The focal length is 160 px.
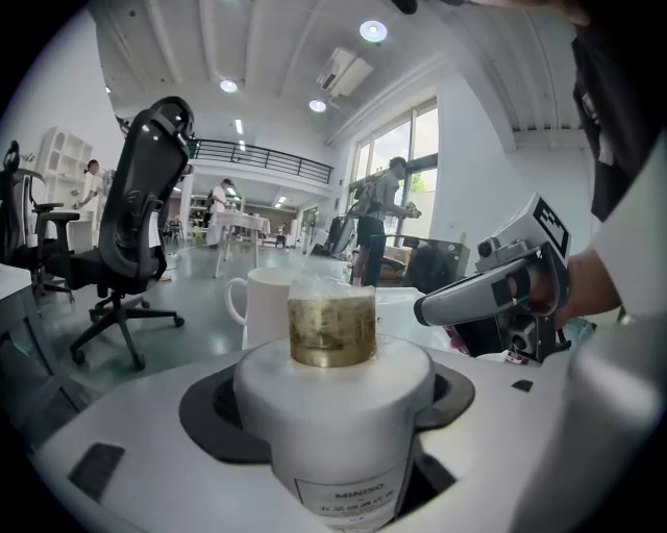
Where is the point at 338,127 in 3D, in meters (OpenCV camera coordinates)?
(0.251, -5.279, 4.720)

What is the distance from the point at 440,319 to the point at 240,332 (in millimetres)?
983

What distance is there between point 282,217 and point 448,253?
21.240 feet

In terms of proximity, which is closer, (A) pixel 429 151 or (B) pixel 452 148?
(B) pixel 452 148

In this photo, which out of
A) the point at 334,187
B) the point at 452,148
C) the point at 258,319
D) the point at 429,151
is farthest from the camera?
the point at 334,187

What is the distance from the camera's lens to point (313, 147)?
5.092 metres

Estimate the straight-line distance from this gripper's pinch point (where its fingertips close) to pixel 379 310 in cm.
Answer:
31.9

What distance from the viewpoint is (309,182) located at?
537.0 centimetres

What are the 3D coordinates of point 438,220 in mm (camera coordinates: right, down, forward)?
(1753, -786, 2233)

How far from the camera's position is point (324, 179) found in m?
5.683

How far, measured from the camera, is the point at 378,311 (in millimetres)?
397

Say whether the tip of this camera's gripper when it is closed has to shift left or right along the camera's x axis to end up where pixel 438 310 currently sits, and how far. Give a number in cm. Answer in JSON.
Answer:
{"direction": "right", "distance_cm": 7.6}

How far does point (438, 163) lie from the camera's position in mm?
2130

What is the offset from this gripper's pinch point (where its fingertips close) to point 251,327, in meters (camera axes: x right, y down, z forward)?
(-0.096, 0.013, 0.047)

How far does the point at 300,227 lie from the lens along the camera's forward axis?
6407 mm

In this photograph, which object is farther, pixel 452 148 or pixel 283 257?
pixel 283 257

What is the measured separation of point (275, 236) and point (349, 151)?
14.700ft

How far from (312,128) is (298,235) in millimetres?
4348

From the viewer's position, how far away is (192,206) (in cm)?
424.0

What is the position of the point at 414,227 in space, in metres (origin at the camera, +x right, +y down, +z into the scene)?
(1.746, -0.856, 3.037)

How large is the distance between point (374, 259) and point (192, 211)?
6.674m

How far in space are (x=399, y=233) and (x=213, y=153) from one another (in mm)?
6224

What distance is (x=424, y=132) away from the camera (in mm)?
2578

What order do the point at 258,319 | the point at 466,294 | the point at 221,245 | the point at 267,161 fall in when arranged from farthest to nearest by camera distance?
the point at 267,161 > the point at 221,245 > the point at 258,319 > the point at 466,294

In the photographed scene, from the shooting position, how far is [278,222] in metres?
6.534

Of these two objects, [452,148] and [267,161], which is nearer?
[452,148]

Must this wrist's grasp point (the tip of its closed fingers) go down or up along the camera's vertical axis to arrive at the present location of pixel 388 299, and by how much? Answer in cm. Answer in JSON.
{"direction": "down", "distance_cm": 4.2}
